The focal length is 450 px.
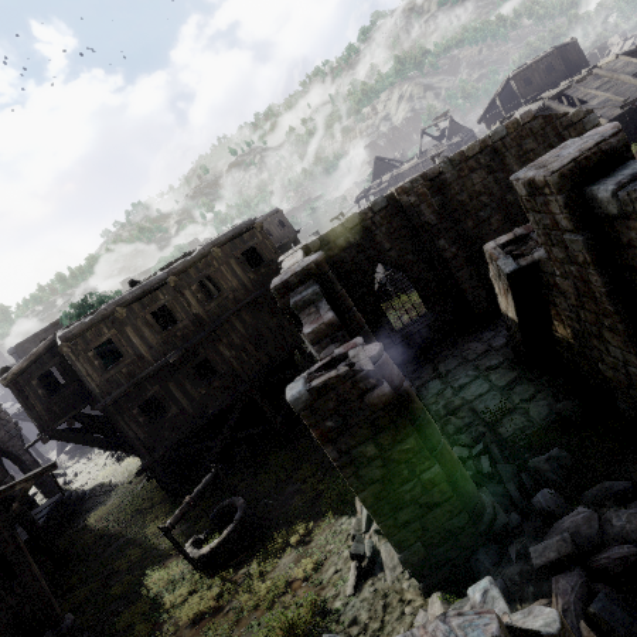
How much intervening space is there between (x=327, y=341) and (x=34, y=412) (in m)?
14.7

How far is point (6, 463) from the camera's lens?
5469cm

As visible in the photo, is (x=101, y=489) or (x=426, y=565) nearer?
(x=426, y=565)

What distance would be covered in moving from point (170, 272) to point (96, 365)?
442 centimetres

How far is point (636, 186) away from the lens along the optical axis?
5.31 meters

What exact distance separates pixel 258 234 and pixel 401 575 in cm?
1517

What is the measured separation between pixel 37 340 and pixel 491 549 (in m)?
44.6

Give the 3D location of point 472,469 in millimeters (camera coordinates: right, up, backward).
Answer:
(3448, -3322, -10106)

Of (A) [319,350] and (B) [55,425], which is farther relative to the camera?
(B) [55,425]

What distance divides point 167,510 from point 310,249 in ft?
38.9

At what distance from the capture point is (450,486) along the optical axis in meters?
7.66

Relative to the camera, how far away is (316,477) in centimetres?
1636

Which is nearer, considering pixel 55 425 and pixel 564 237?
pixel 564 237

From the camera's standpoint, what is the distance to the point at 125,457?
30.6 m

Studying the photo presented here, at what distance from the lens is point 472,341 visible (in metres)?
16.1

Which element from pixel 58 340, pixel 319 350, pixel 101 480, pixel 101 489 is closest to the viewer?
pixel 319 350

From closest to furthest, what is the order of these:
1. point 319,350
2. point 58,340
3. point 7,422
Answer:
point 319,350 → point 58,340 → point 7,422

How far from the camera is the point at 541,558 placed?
6.50 meters

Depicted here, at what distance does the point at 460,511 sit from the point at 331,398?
295 centimetres

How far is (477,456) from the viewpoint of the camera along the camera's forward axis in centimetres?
1056

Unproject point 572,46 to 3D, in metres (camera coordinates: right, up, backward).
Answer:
(26.44, 28.36, -42.74)

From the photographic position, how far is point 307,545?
12060mm

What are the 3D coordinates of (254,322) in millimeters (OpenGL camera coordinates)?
(-2764, -83, -20458)
